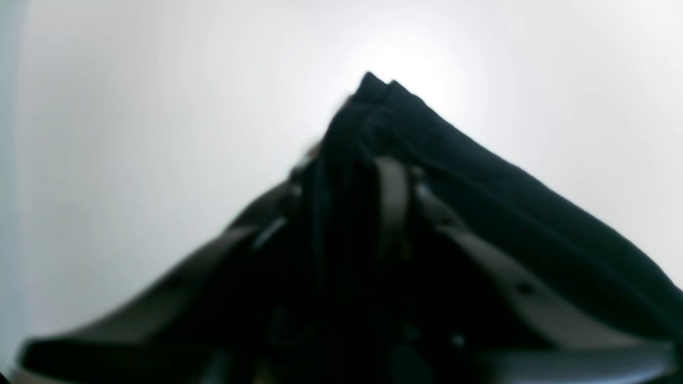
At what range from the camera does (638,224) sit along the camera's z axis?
0.529ft

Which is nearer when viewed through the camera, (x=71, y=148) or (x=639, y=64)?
(x=71, y=148)

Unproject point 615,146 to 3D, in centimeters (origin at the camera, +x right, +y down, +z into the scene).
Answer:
(15.3, -2.8, 16.3)

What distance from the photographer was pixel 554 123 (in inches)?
6.16

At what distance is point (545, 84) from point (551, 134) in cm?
2.8

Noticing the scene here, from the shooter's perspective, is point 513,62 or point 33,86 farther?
point 513,62

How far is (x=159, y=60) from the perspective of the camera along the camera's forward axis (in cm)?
12.3

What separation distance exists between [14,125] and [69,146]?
0.020 metres

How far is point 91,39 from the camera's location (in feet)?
0.381

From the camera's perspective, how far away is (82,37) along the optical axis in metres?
0.115

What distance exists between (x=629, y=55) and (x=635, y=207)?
0.094m

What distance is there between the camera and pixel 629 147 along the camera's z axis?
16.6cm

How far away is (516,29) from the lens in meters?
0.158

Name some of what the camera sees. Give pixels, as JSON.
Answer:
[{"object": "t-shirt", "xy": [384, 101]}]

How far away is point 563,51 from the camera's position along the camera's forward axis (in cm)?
16.3

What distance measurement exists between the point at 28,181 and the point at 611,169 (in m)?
0.281

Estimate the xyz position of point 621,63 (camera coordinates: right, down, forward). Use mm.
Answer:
(166, -80, 172)
